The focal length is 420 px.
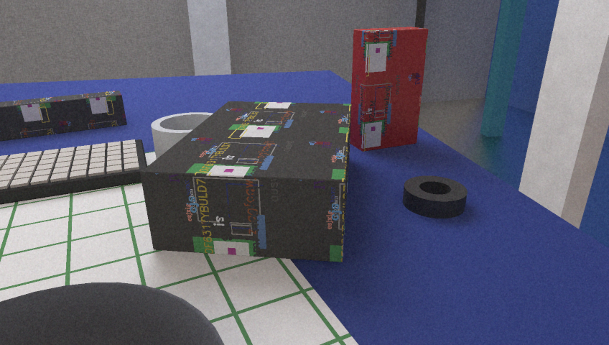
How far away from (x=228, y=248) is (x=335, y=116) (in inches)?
8.21

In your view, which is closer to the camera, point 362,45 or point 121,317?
point 121,317

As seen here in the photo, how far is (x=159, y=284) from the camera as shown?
1.040ft

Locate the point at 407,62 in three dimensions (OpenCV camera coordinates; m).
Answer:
(0.140, -0.149, 0.566)

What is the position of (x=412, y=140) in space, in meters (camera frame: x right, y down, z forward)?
(0.160, -0.047, 0.617)

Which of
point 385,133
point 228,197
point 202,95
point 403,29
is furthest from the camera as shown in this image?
point 202,95

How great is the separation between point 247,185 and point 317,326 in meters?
0.12

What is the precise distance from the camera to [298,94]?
3.073ft

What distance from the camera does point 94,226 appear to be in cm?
39.9

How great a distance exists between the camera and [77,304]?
0.899 feet

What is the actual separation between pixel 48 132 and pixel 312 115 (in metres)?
0.46

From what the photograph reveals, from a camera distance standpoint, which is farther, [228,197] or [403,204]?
[403,204]

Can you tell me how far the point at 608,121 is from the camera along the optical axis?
1.33 meters

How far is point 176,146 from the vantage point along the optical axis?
38.8cm

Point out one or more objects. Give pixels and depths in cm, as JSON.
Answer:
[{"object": "box", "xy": [386, 86], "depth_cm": 56.7}]

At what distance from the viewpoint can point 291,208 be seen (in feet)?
1.07

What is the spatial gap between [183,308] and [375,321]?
0.13 meters

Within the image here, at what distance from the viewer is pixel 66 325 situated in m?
0.26
